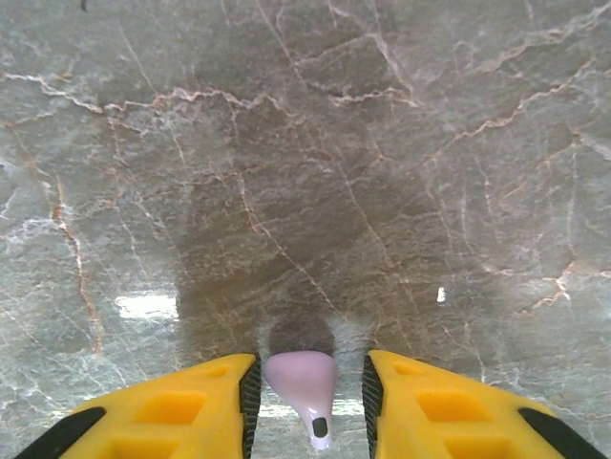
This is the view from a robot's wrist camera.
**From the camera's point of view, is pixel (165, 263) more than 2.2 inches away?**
Yes.

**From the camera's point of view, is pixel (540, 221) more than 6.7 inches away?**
No.

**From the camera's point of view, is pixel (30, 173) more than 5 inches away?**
No.

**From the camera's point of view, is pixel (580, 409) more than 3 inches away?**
Yes.

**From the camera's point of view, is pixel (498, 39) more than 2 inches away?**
Yes.

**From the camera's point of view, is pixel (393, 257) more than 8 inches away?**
No.

